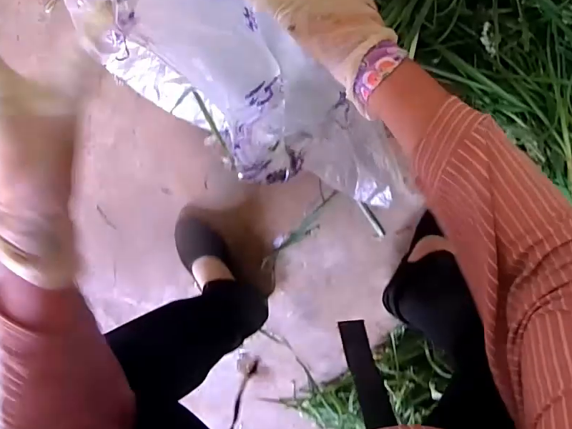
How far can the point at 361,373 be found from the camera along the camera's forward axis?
39.7 centimetres

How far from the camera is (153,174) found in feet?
2.341

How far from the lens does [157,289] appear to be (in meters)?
0.844

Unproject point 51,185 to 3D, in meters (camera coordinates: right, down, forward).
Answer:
(-0.121, -0.010, 0.203)

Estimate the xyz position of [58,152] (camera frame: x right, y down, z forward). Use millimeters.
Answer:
(-117, -27, 201)

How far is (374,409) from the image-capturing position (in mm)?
386

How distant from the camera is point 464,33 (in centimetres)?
51.0

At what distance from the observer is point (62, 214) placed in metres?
0.217

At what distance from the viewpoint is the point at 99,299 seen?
88.9 centimetres

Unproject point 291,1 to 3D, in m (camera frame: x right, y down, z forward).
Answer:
(0.001, -0.154, 0.293)

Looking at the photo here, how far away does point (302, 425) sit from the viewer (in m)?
1.037

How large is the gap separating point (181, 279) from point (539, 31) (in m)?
0.733

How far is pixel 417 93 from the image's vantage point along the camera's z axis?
10.96 inches

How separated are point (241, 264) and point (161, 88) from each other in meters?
0.324
